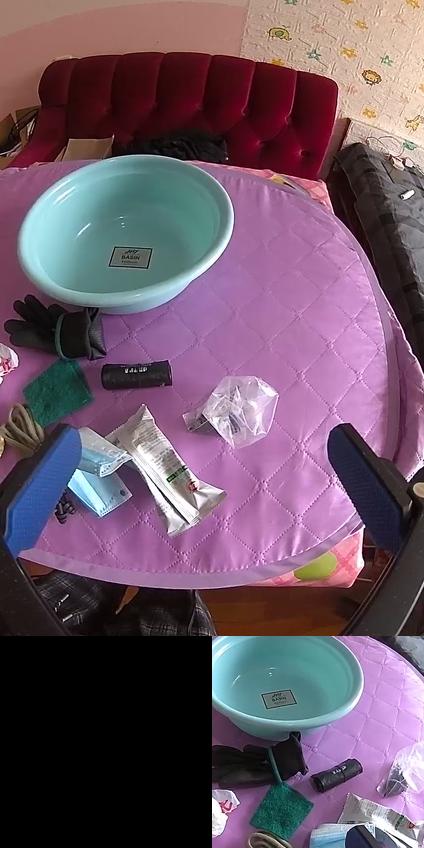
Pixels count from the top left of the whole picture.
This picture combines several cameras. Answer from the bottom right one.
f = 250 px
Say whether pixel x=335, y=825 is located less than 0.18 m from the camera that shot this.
Nope

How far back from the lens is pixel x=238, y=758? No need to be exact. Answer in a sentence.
Looking through the camera, pixel x=238, y=758 is about 0.34 m away.

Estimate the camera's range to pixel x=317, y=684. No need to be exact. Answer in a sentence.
From the viewpoint of this photo, pixel x=317, y=684 is 0.48 m away.

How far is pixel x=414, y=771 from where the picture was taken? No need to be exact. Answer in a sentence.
From the viewpoint of this photo, pixel x=414, y=771 is 0.34 m away.

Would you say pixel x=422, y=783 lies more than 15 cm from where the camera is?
Yep

